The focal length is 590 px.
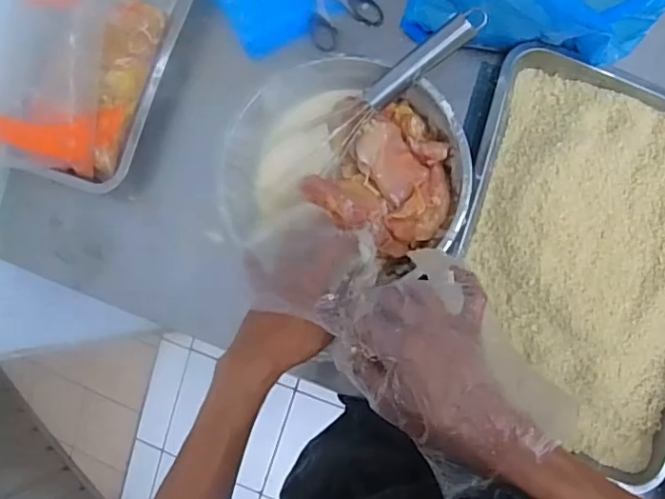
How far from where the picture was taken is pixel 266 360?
1.343ft

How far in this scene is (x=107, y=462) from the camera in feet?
5.140

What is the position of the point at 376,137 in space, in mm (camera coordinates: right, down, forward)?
(42, -105, 540)

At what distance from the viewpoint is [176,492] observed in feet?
1.222

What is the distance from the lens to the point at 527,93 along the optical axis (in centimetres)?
57.1

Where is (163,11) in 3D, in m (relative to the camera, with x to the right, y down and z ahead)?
(-0.197, -0.294, 0.648)

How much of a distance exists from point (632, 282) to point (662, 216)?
0.250 ft

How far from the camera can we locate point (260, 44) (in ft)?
2.079

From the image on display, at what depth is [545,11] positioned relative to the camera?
448 mm

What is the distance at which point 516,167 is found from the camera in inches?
22.14

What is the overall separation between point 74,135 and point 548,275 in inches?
21.07

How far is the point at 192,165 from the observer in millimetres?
643

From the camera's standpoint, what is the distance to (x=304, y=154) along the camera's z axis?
0.582m

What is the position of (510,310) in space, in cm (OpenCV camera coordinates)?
(17.8, 5.7, 56.2)

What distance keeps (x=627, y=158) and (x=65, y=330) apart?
921 mm
